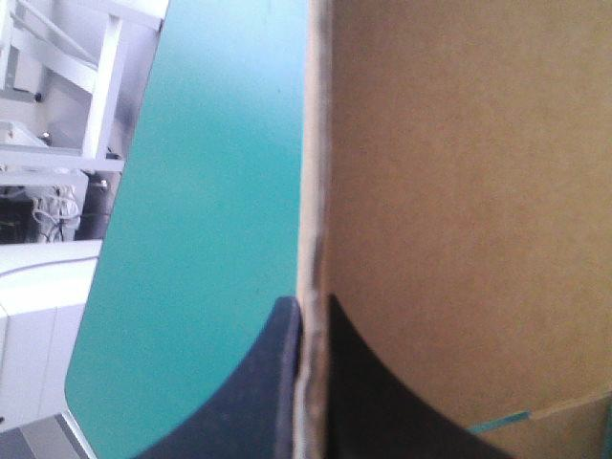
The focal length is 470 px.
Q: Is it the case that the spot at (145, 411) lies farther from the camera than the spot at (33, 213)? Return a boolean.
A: false
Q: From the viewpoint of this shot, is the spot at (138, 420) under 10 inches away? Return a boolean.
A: false
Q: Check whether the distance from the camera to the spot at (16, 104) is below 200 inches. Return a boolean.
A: true
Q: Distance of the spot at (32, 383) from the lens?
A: 53.3 inches
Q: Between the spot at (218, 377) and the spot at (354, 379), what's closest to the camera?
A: the spot at (354, 379)
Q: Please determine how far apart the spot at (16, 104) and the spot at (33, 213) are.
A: 24.6 inches
